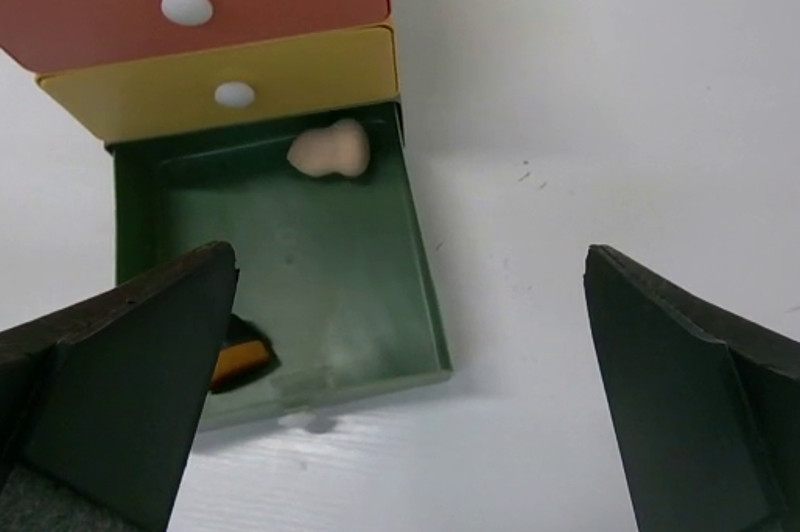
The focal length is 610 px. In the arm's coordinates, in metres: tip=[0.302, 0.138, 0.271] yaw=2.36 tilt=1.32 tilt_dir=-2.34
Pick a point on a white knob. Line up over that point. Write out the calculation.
White knob: pixel (187, 7)
Where the gripper would land: (446, 392)
Gap right in the picture ~ -0.108 m
Gap up in the picture ~ 0.140 m
Picture right, in the arm's axes = (cos(yaw), sin(yaw)) = (cos(2.36), sin(2.36)) = (-0.710, 0.704)
Picture up, in the arm's axes = (-sin(yaw), cos(yaw)) = (-0.704, -0.710)
Move = gap right * picture right + gap up * picture up = -0.108 * (-0.710, 0.704) + 0.140 * (-0.704, -0.710) = (-0.022, -0.175) m
Goal = tip + move = (0.302, 0.138) + (-0.022, -0.175) = (0.280, -0.037) m
Length of the move = sqrt((-0.022)**2 + (-0.175)**2) = 0.176 m
Lined up before the move (within 0.02 m)? 0.176 >= 0.02, so no
